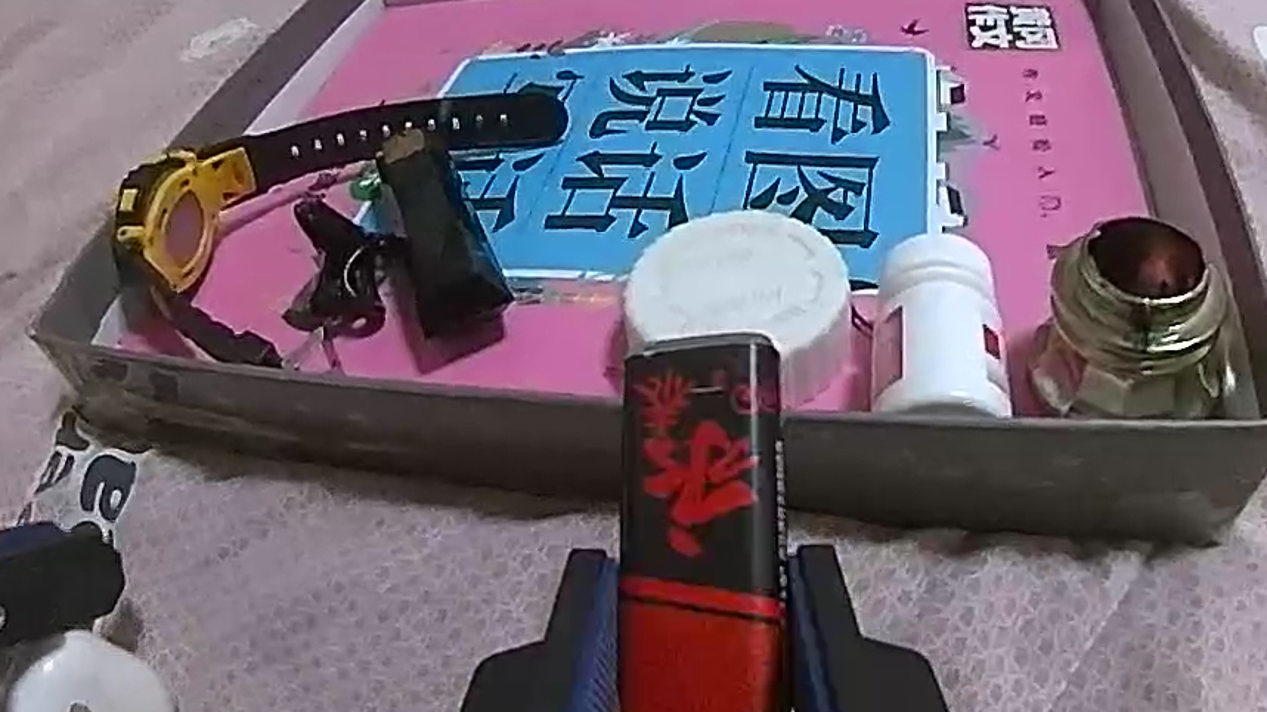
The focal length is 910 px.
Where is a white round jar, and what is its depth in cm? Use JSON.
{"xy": [737, 285], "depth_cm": 19.3}
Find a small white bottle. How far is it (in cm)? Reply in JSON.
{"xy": [936, 330], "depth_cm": 16.6}
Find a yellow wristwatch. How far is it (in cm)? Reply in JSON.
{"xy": [172, 211], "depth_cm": 22.9}
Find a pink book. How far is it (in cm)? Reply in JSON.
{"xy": [479, 34], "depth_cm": 32.8}
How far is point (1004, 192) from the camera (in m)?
0.231
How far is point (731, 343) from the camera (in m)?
0.125
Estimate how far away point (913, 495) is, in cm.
16.5
